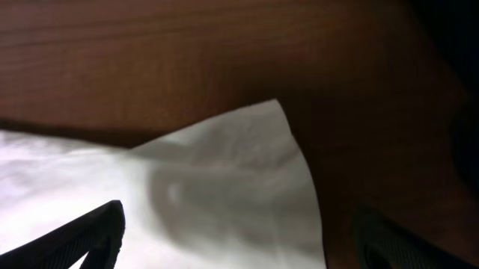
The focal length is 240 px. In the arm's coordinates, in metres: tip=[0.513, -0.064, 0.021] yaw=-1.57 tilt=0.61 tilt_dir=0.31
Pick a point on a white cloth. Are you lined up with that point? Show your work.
White cloth: pixel (212, 186)
Where the gripper would land if it went straight down: (248, 211)
Gap right in the picture ~ -0.019 m
Gap up in the picture ~ 0.012 m
Picture right, in the arm's axes = (cos(yaw), sin(yaw)) = (cos(-1.57), sin(-1.57)) = (0.001, -1.000)
Picture up, in the arm's axes = (-sin(yaw), cos(yaw)) = (1.000, 0.001)
Move = gap right * picture right + gap up * picture up = -0.019 * (0.001, -1.000) + 0.012 * (1.000, 0.001) = (0.012, 0.019) m
Target = tip + move = (0.513, -0.064) + (0.012, 0.019) = (0.525, -0.045) m
Distance to move = sqrt(0.012**2 + 0.019**2) = 0.022 m
Lined up (within 0.02 m)? 0.022 >= 0.02, so no
